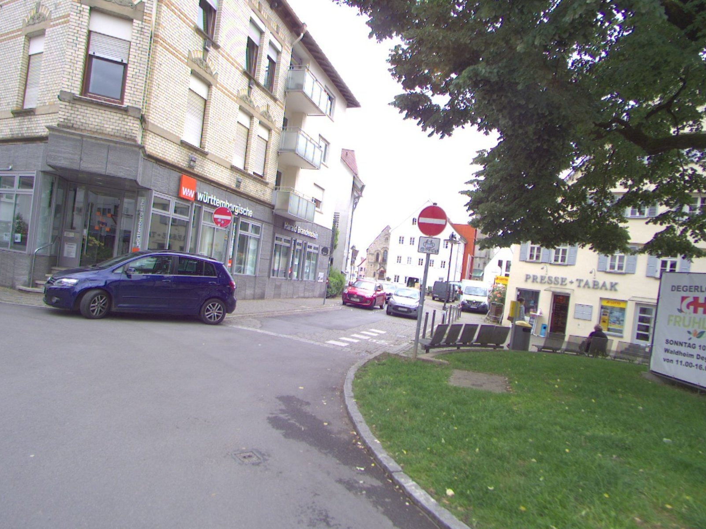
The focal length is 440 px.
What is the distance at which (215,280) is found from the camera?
34.0 ft

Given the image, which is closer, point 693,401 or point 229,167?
point 693,401

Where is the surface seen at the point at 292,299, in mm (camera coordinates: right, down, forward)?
(-3045, 1672, 21452)

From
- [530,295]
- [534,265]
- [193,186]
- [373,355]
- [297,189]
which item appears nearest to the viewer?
[373,355]

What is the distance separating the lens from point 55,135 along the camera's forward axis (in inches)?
396

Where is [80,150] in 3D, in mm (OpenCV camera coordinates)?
(-6564, -2634, 10256)

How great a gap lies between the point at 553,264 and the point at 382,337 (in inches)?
561

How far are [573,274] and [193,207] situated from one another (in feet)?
61.7

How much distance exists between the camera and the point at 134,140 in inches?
426

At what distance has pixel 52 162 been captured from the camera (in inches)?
395

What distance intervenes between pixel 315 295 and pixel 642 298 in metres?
16.1

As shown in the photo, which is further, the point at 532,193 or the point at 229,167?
the point at 229,167

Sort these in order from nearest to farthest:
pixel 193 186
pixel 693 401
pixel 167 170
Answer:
pixel 693 401, pixel 167 170, pixel 193 186

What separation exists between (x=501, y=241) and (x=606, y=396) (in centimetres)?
354

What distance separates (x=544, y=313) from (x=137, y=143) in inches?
819

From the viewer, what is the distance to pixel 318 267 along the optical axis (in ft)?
81.6

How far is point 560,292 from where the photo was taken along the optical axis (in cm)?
2242

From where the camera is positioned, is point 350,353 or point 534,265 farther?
point 534,265

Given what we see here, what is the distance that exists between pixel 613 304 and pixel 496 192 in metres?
14.8

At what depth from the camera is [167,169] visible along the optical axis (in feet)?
41.3

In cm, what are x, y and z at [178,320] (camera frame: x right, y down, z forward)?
(-427, 131, 1039)

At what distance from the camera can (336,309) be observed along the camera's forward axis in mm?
20140

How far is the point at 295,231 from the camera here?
21372 mm
